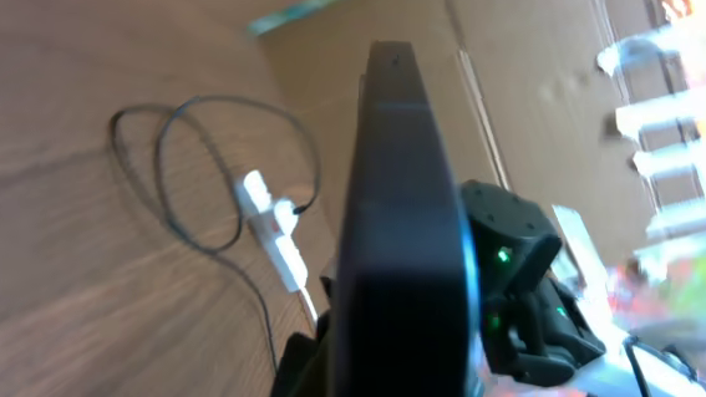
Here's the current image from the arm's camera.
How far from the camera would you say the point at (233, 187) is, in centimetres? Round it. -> 62 centimetres
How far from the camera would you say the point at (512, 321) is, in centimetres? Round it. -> 28 centimetres
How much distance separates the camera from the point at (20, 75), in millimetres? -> 335 millimetres
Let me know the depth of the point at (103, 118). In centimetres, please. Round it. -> 41 centimetres
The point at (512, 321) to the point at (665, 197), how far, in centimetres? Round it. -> 87 centimetres
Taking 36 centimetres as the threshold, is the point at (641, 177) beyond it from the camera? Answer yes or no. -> yes
